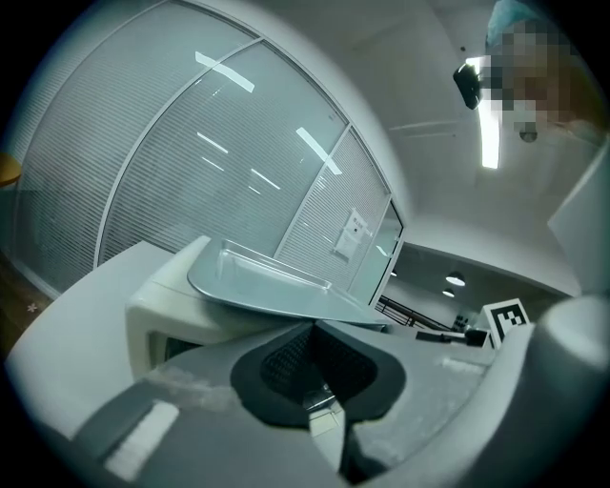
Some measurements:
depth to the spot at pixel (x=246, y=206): 32 inches
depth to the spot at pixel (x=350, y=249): 57 inches
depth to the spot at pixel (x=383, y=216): 66 inches
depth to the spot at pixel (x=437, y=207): 80 inches
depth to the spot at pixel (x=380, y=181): 60 inches
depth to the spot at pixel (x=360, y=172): 51 inches
